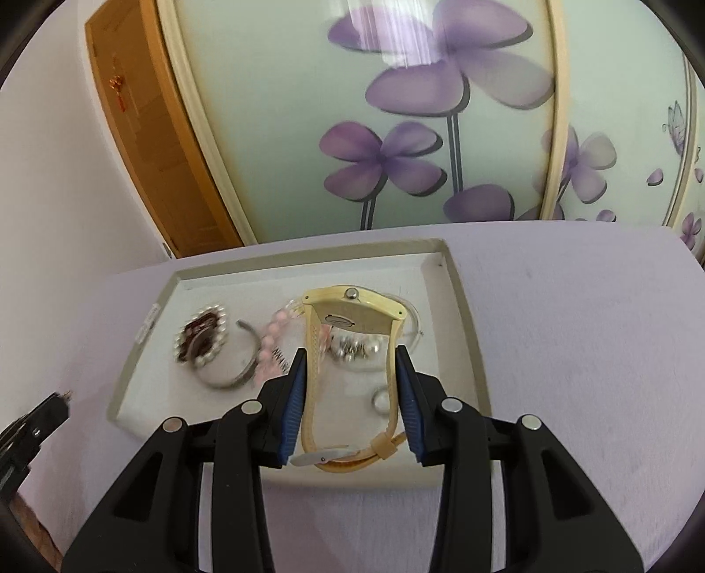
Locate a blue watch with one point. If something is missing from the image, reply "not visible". not visible
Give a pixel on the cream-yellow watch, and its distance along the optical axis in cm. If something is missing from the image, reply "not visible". 352,318, 12.5 centimetres
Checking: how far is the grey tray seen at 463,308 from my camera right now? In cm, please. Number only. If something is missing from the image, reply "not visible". 18.1
